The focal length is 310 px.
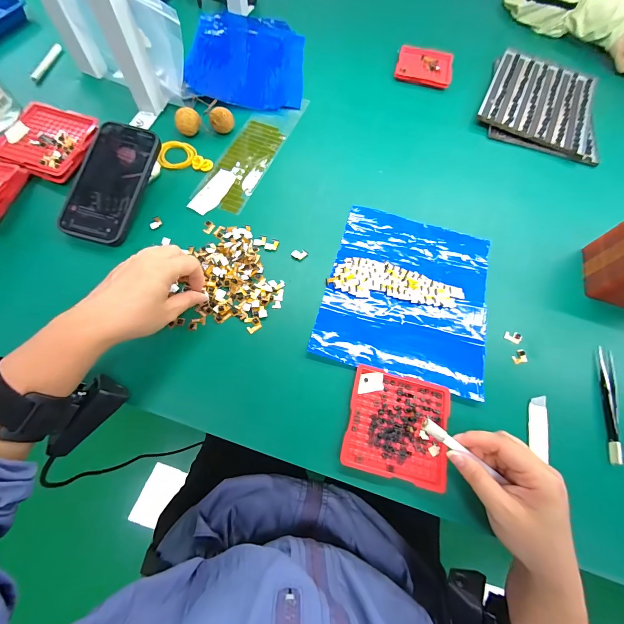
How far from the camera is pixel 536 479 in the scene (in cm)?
24.2

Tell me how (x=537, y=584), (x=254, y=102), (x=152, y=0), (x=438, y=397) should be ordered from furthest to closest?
(x=254, y=102) → (x=152, y=0) → (x=438, y=397) → (x=537, y=584)

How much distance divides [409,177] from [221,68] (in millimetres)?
370

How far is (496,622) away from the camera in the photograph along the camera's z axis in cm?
25.7

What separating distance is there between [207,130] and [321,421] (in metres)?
0.448

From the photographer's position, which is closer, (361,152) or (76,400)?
(76,400)

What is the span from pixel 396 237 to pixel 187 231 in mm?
278

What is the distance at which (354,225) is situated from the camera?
1.409 ft

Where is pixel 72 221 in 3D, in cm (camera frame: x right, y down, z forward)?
(-28.9, -11.0, 37.7)

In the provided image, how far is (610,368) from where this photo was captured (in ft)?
1.170

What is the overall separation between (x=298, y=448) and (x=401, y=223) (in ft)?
1.049

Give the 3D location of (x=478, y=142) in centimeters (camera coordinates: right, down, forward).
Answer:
(27.3, -27.8, 51.2)

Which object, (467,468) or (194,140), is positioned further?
(194,140)

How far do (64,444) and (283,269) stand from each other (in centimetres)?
27.3

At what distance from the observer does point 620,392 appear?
34.4 centimetres

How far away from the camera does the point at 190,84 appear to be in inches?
19.15

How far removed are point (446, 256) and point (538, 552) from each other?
0.314 m

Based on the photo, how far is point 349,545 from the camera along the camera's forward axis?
0.324 meters

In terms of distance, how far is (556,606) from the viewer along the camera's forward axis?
0.237 metres

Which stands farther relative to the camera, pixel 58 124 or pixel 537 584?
pixel 58 124

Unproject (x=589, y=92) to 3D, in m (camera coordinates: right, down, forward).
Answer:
(0.515, -0.407, 0.579)

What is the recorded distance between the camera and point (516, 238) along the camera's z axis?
1.429 ft

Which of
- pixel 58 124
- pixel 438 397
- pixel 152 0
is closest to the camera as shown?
pixel 438 397
